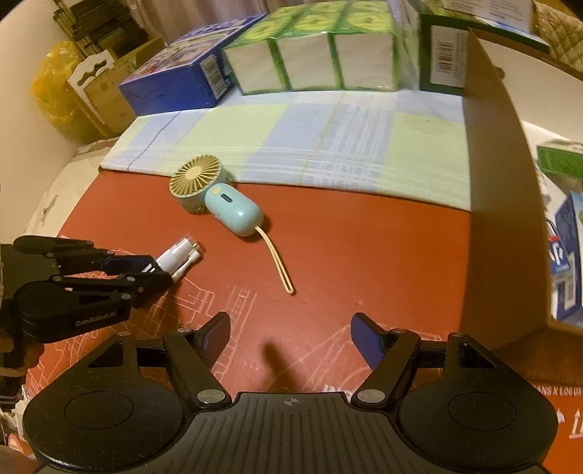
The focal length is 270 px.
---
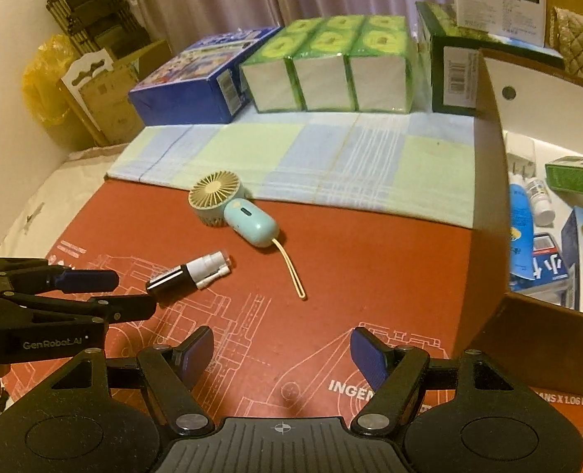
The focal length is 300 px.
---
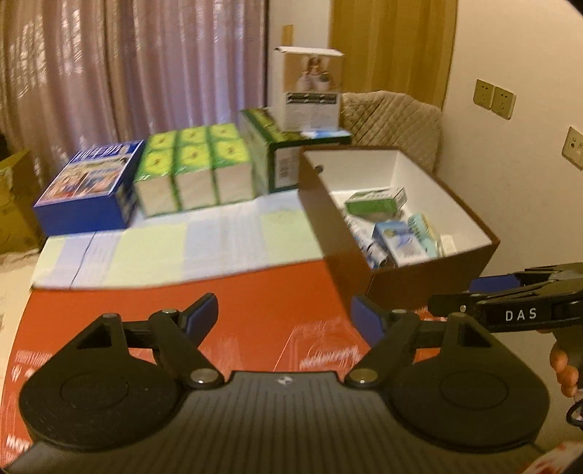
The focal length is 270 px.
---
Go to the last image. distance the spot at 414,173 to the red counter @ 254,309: 0.43 m.
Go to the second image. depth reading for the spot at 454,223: 0.28 m.
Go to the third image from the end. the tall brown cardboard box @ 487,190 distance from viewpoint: 0.16 m.
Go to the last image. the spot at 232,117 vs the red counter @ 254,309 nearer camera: The red counter @ 254,309.
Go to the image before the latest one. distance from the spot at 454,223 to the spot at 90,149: 1.66 m.
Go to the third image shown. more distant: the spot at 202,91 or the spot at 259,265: The spot at 202,91.
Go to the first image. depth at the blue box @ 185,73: 0.34 m.
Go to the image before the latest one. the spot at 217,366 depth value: 0.24 m.
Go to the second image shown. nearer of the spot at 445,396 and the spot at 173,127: The spot at 445,396.
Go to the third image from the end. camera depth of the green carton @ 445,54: 0.25 m.
